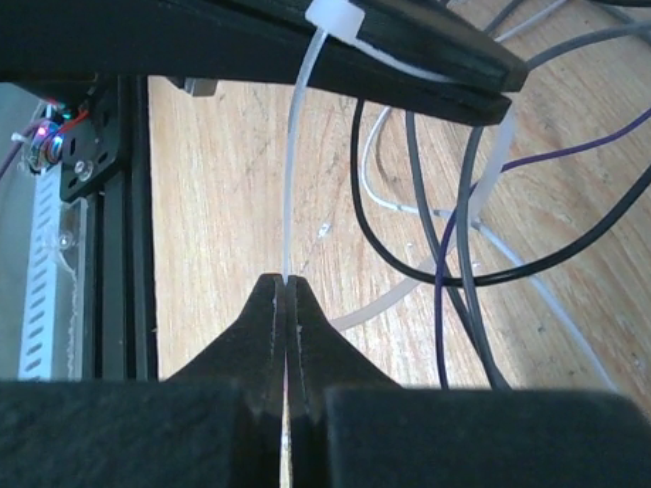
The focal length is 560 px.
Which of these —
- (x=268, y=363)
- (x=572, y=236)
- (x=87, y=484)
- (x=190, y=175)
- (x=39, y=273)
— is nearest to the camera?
(x=87, y=484)

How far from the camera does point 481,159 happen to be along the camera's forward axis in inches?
8.45

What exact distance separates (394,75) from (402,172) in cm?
12.8

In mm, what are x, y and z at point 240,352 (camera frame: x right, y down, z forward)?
(-14, 18, 91)

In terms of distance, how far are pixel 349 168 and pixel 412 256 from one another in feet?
0.18

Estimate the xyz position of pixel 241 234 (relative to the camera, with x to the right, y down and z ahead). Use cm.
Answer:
(-4.3, -0.5, 28.2)

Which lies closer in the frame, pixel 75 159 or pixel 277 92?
pixel 277 92

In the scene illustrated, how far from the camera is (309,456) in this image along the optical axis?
3.1cm

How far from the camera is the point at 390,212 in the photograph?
0.23 m

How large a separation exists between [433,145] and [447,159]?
0.033 ft

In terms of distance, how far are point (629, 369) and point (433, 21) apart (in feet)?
0.40

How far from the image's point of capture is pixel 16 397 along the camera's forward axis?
1.29 inches

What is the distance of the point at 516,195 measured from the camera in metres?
0.20

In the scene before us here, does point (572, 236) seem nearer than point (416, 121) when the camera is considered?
Yes

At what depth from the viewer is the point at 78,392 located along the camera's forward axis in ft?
0.11

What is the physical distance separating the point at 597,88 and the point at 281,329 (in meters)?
0.16

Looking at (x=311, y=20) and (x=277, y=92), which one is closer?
(x=311, y=20)

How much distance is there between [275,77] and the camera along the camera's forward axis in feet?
0.36

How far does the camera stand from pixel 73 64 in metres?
0.11

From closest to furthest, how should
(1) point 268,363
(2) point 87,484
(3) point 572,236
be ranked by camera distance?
(2) point 87,484, (1) point 268,363, (3) point 572,236

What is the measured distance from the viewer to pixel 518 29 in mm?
223

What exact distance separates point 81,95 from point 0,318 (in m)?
0.17

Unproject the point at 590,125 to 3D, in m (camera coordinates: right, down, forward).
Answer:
(0.092, -0.041, 0.195)
